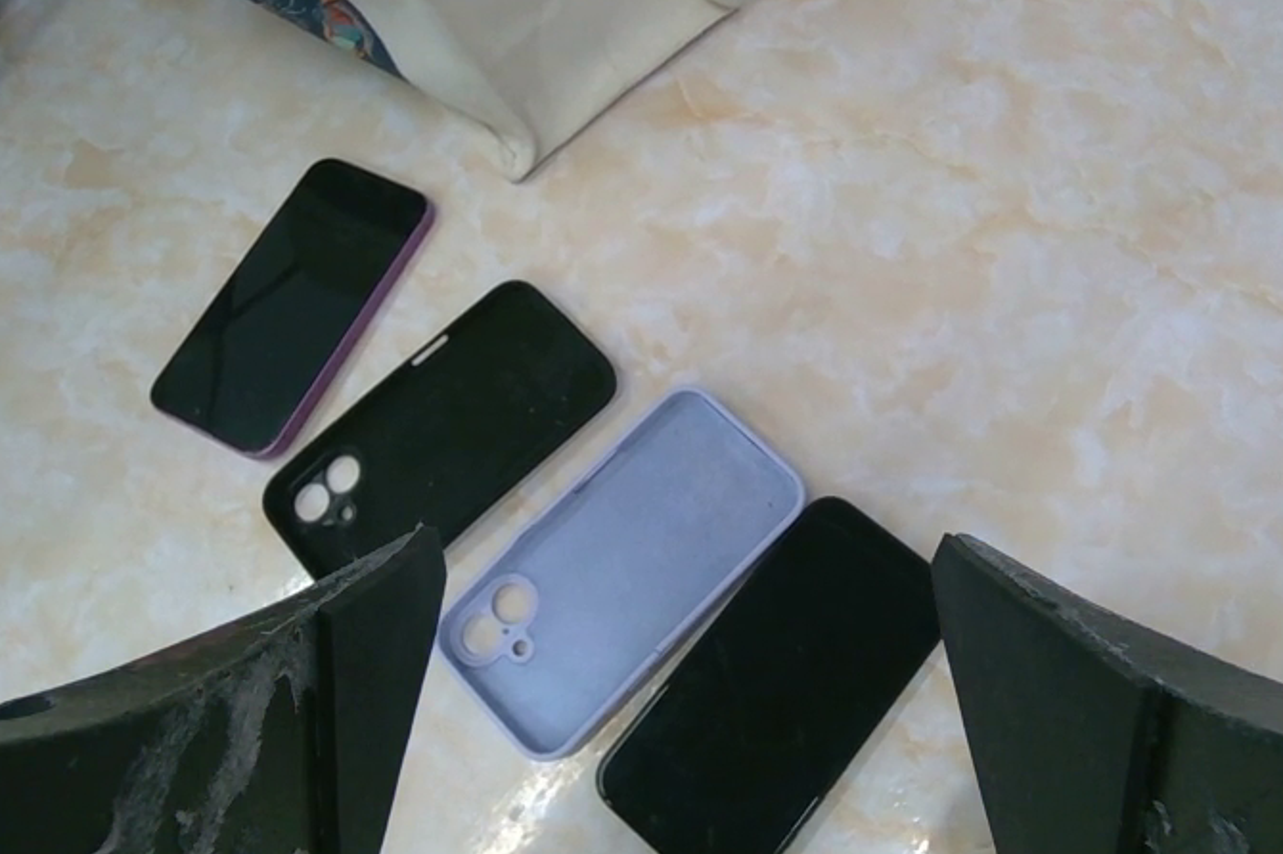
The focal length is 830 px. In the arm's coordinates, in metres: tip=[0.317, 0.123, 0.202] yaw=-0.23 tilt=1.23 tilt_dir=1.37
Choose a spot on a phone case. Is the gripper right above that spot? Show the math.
Phone case: at (640, 548)
Going straight down, the gripper lands at: (730, 662)
Offset right in the image ≈ -0.036 m
Offset up in the image ≈ 0.046 m
Image right, in the arm's axes = (cos(yaw), sin(yaw)) = (cos(-0.23), sin(-0.23)) = (0.974, -0.228)
Image up, in the arm's axes = (-sin(yaw), cos(yaw)) = (0.228, 0.974)
Move = offset right * image right + offset up * image up = -0.036 * (0.974, -0.228) + 0.046 * (0.228, 0.974) = (-0.025, 0.053) m
Target = tip + move = (0.317, 0.123) + (-0.025, 0.053) = (0.292, 0.176) m
Length of the move = sqrt((-0.025)^2 + 0.053^2) = 0.059 m
Lined up (within 0.02 m)? 0.059 >= 0.02, so no
